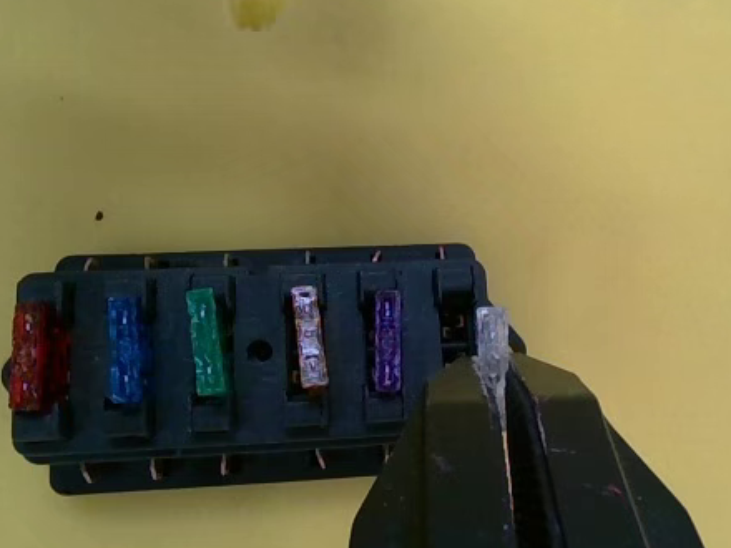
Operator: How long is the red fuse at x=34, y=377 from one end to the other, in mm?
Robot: around 19 millimetres
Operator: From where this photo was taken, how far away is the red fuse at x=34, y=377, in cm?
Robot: The red fuse at x=34, y=377 sits about 11 centimetres away.
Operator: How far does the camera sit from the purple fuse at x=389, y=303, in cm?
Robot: Close to 12 centimetres.
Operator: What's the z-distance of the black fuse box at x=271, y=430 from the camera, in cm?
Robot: I'd estimate 12 centimetres.
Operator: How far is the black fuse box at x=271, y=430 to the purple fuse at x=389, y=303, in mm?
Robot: Just about 33 millimetres.
